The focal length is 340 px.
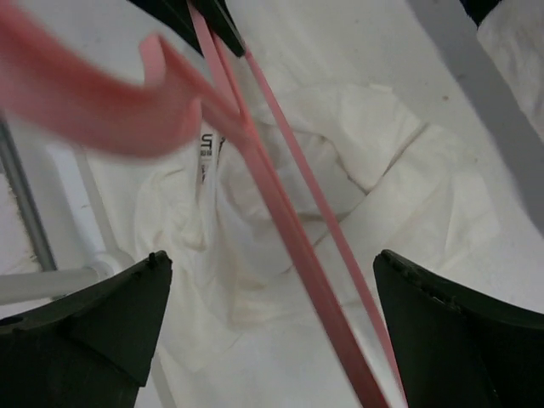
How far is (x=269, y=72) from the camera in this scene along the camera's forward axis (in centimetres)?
38.5

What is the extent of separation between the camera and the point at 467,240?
12.45 inches

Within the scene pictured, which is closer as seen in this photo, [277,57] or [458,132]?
[458,132]

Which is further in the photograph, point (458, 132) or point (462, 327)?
point (458, 132)

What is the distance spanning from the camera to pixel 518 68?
0.225m

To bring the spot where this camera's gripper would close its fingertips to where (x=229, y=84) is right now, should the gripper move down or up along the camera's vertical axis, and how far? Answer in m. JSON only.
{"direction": "up", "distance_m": 0.084}

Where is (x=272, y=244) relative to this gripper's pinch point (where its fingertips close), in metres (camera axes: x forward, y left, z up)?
(0.143, -0.002, -0.007)

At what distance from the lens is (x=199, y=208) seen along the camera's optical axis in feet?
1.091

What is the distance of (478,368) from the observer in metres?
0.075

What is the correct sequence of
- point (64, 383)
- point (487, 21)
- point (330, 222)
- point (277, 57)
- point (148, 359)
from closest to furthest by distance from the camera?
point (64, 383) → point (148, 359) → point (487, 21) → point (330, 222) → point (277, 57)

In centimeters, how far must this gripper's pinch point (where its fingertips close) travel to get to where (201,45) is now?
11.6

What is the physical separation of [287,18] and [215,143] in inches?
7.53

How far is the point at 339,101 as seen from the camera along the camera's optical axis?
1.044 feet

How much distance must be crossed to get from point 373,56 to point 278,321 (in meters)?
0.292

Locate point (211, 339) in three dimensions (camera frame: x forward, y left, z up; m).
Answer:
(0.361, 0.065, -0.138)

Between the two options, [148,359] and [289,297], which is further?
[289,297]

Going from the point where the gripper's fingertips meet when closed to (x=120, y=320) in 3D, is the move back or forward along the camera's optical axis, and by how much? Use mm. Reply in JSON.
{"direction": "back", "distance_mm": 47}

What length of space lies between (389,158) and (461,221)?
8.8 cm

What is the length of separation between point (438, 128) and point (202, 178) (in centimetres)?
23.2

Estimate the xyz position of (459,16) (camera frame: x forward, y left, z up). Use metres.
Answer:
(0.343, -0.191, 0.197)

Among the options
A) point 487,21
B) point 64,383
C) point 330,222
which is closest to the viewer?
point 64,383

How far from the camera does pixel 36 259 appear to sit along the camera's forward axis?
0.434m

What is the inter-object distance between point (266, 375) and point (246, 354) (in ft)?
0.097

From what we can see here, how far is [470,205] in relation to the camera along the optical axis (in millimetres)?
317

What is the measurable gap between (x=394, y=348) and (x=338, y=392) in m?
0.241

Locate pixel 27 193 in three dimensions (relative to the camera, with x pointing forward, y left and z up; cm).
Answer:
(45.2, 32.6, 2.1)

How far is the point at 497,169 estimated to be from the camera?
32.0 cm
